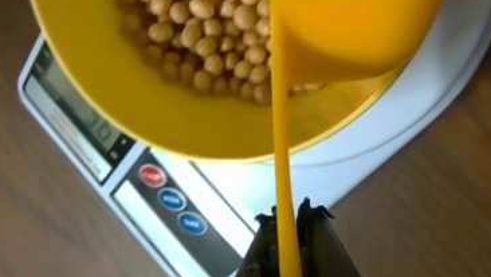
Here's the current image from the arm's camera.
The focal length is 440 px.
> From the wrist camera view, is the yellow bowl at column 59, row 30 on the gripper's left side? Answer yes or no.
Yes
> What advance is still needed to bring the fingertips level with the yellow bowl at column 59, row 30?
2.1 inches
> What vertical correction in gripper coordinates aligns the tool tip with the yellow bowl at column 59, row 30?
1.4 inches up
